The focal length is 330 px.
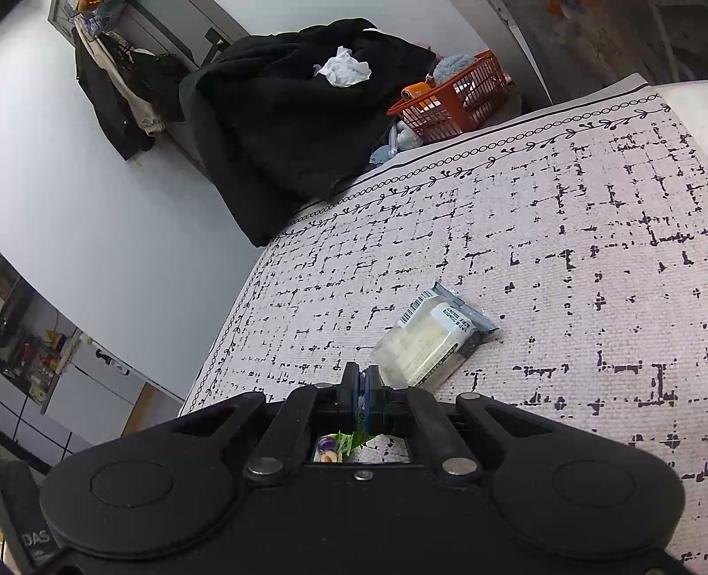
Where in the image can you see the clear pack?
(431,338)

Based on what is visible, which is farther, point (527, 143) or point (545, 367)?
point (527, 143)

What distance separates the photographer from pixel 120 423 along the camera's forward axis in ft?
5.889

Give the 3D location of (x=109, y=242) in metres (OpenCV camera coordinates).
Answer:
(-1.015, -0.198, 1.023)

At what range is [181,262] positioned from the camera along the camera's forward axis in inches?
49.50

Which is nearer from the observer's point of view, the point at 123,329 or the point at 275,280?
the point at 275,280

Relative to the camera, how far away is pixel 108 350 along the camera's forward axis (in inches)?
39.06

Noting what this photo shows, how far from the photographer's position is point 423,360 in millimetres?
185

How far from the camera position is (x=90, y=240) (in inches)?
37.84

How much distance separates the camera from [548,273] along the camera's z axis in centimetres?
18.4

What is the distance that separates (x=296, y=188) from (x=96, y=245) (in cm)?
108.6

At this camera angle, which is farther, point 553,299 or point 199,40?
point 199,40

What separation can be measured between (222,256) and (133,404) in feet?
5.038

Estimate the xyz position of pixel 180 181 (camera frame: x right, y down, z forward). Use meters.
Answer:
(-0.821, -0.497, 1.259)

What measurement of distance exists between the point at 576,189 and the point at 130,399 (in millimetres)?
2670

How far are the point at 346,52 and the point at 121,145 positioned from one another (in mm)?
1126

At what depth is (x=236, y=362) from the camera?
41.4cm

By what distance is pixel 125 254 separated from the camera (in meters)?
1.074
